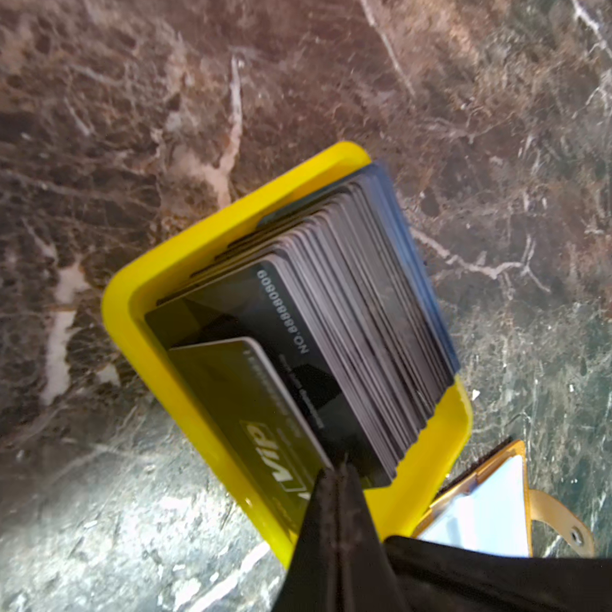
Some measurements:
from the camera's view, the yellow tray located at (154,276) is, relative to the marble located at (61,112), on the right.
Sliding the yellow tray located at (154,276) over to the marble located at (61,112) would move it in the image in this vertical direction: up.
